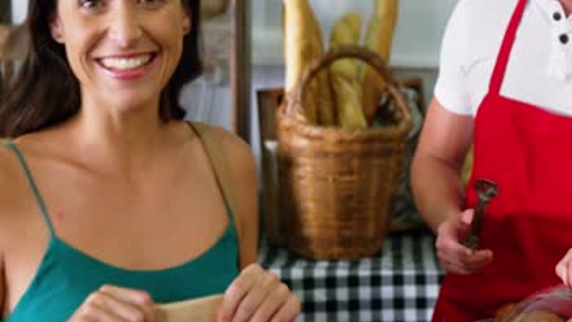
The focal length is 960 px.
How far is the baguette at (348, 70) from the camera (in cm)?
233.6
